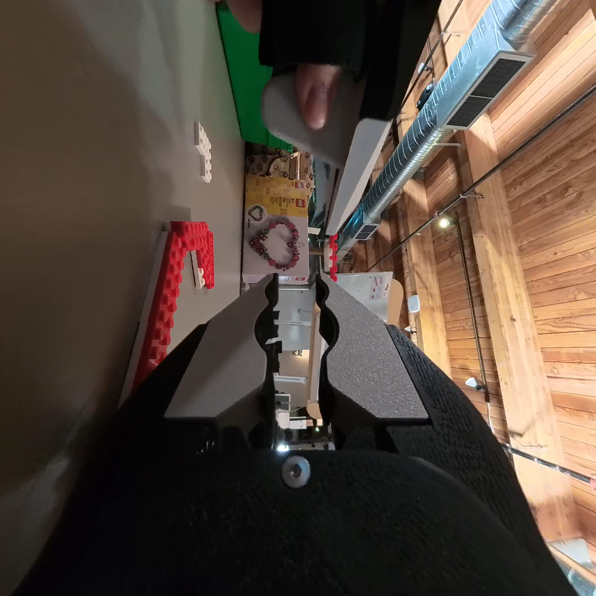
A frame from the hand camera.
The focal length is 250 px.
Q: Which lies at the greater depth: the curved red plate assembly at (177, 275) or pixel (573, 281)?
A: pixel (573, 281)
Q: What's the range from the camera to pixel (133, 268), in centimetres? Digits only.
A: 9.9
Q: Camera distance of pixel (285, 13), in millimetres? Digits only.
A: 92
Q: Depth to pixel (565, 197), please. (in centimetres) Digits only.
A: 219.7
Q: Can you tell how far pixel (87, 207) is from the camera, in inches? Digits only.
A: 2.9
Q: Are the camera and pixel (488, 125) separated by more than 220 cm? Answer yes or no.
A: yes
